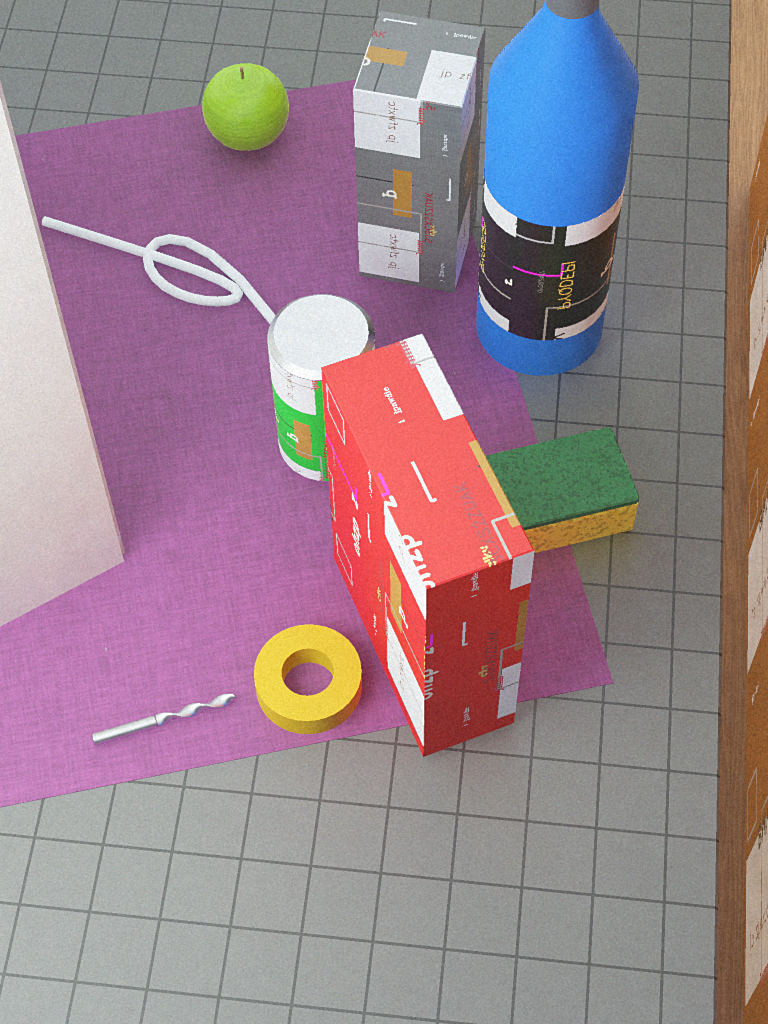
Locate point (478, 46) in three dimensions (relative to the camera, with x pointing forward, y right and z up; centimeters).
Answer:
(114.2, 6.0, 29.5)

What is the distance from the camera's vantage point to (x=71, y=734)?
1097 millimetres

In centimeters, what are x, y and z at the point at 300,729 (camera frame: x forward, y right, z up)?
(109.0, -5.0, -13.1)

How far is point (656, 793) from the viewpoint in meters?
1.07

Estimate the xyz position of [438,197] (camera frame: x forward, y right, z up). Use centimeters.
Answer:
(119.0, 3.6, 20.7)

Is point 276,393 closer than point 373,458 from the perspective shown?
No

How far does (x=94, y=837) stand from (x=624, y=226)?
0.58 meters

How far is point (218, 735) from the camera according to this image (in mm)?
1096

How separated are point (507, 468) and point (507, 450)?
14mm

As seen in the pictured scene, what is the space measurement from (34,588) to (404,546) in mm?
305

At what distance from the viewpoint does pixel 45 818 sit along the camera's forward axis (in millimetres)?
1069

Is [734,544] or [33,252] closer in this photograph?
[33,252]

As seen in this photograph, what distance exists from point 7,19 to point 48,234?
0.23 metres

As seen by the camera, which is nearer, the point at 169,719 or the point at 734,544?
the point at 169,719

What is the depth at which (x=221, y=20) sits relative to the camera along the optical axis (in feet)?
4.65

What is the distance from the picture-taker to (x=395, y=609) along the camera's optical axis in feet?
3.31

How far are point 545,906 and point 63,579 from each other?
1.186 ft

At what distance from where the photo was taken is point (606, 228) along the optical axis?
3.687 ft

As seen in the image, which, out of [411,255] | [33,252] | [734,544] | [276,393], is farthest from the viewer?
[734,544]

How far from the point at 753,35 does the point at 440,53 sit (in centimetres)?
134.7

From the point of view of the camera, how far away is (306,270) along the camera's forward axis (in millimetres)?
1284

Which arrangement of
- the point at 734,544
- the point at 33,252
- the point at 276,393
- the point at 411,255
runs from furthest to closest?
1. the point at 734,544
2. the point at 411,255
3. the point at 276,393
4. the point at 33,252

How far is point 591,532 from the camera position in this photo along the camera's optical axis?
1.16m
